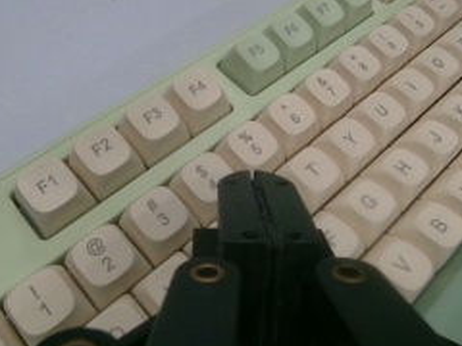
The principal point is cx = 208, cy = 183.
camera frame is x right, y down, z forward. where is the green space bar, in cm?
(7.0, 3.3, 11.5)

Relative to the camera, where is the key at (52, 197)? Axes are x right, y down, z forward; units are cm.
(-4.4, 0.4, 11.8)

